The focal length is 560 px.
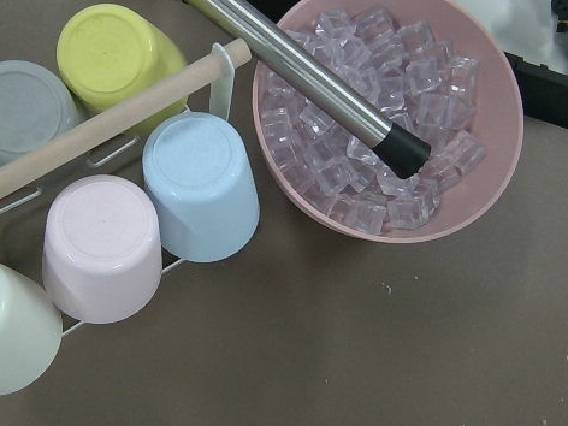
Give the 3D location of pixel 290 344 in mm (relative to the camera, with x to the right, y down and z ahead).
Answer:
(5, 106, 450)

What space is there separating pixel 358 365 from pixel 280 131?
7.81 inches

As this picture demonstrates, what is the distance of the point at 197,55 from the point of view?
488mm

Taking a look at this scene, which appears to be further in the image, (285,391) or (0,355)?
(285,391)

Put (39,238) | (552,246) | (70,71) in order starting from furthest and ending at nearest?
(552,246), (39,238), (70,71)

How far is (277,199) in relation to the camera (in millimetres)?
473

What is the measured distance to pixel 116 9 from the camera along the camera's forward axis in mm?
307

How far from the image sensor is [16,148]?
29.2cm

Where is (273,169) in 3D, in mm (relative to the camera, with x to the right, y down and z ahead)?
(-7, -29, 375)

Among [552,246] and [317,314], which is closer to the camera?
[317,314]

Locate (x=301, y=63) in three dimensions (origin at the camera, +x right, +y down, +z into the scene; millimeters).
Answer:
(11, -100, 374)

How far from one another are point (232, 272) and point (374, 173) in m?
0.138

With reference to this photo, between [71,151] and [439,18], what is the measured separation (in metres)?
0.305

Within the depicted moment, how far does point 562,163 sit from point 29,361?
47.3 cm

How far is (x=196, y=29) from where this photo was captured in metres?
0.493

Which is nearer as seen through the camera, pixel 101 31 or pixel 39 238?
pixel 101 31

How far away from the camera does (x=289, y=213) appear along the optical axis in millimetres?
472

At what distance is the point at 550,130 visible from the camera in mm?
533

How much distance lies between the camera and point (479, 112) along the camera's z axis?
17.95 inches

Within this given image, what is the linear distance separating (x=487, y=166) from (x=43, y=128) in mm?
314

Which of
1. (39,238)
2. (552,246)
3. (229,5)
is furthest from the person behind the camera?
(552,246)

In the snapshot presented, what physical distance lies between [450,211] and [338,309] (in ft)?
0.390

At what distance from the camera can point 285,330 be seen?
0.452 meters
